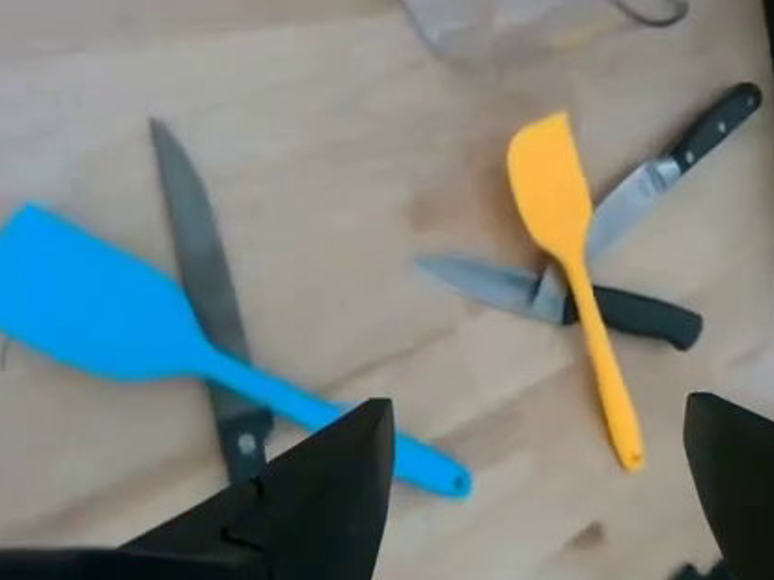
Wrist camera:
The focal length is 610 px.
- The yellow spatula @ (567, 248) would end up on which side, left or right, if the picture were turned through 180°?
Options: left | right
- left
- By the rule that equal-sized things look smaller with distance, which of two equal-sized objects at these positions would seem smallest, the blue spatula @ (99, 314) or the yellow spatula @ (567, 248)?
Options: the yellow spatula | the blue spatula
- the yellow spatula
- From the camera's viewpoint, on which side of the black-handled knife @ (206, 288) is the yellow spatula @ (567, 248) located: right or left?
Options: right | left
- right
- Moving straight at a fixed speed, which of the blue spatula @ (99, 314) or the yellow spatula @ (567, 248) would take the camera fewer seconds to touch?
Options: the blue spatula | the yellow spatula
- the blue spatula
